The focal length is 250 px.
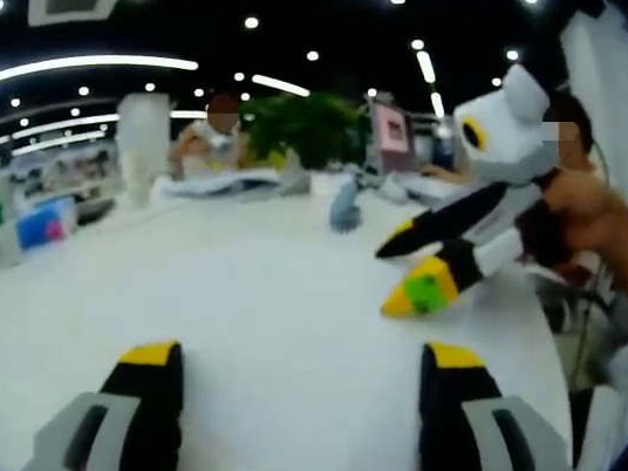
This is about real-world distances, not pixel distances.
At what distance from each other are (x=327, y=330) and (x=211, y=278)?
112mm

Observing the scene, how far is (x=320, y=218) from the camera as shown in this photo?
381mm

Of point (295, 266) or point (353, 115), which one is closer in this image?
point (295, 266)

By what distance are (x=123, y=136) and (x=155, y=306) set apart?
17.803 feet

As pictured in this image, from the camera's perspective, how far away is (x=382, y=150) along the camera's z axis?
2.027 feet

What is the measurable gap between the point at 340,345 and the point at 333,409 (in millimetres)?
43

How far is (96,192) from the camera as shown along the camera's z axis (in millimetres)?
1962

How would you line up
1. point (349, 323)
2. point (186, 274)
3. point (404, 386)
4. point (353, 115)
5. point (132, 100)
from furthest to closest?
point (132, 100), point (353, 115), point (186, 274), point (349, 323), point (404, 386)

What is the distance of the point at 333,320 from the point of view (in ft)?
0.490

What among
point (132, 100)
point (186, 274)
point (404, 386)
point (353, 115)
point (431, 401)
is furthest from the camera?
point (132, 100)

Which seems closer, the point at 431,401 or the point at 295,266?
the point at 431,401

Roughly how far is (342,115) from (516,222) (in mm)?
533

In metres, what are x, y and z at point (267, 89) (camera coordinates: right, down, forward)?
(-0.983, -3.131, 4.675)

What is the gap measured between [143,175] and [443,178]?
3.431 ft

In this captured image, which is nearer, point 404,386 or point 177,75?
point 404,386

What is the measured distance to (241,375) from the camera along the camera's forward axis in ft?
0.342

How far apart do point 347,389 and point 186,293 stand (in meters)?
0.137

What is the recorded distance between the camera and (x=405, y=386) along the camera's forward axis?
0.096 m

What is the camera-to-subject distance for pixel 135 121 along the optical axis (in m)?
3.687

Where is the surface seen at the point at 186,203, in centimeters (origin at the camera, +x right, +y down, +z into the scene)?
(-29.2, -7.4, 52.3)

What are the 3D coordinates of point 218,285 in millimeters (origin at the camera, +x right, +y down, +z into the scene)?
(-75, 40, 186)

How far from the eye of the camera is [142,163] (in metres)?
0.446

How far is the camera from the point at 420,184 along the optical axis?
690 mm
